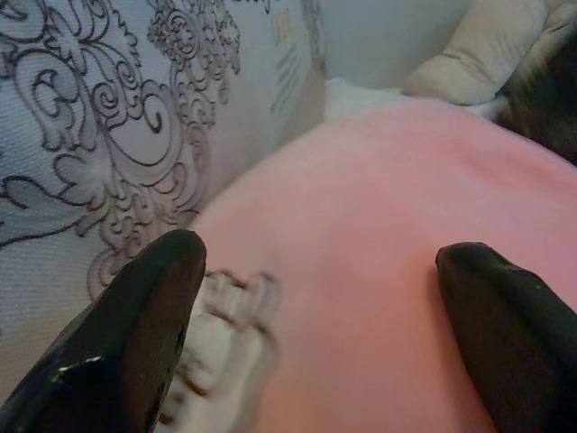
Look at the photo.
Prompt: Could you estimate how far pixel (95, 29) is from the camera?
Options: 16.3 cm | 31.1 cm
Response: 16.3 cm

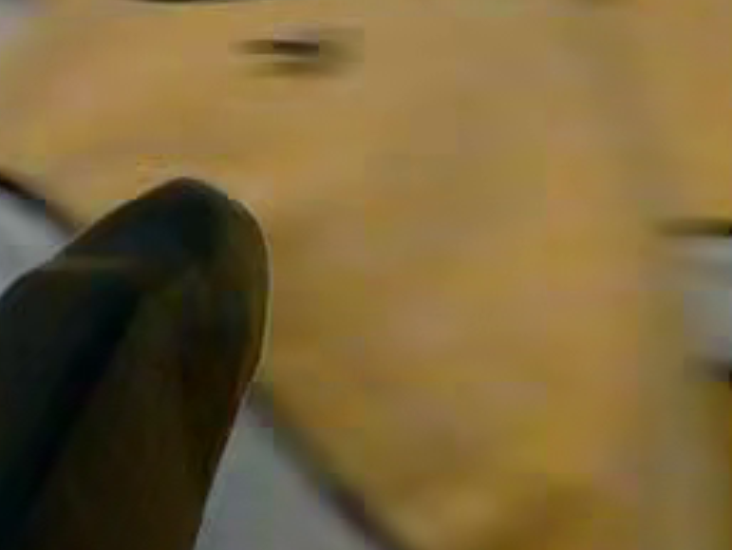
Prompt: Could you estimate how far pixel (724, 212) is from the camera?
Options: 124.5 cm | 65.3 cm | 34.3 cm | 18.0 cm
Response: 34.3 cm

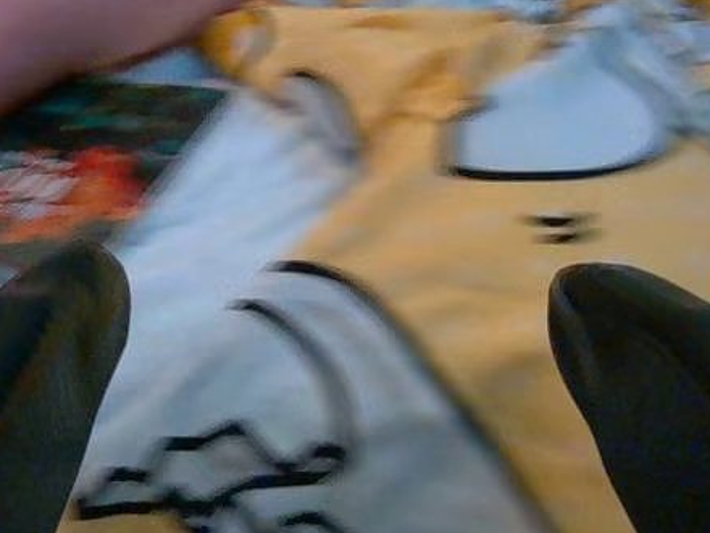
Prompt: Could you estimate how far pixel (165, 496) is from the camera?
Options: 19.0 cm | 26.7 cm
Response: 26.7 cm

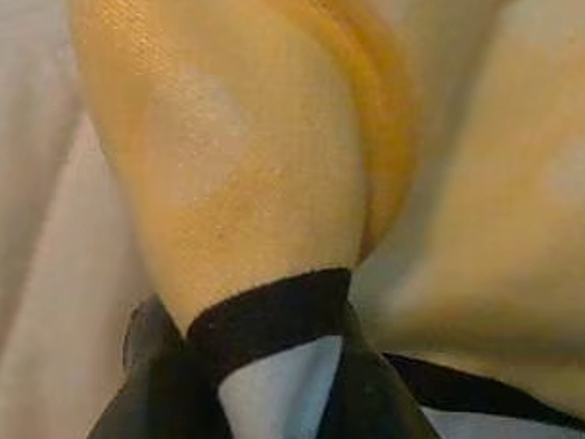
Prompt: Could you estimate how far pixel (246, 313) is from the camera?
Options: 6.4 cm | 13.7 cm | 29.6 cm | 63.9 cm
Response: 6.4 cm

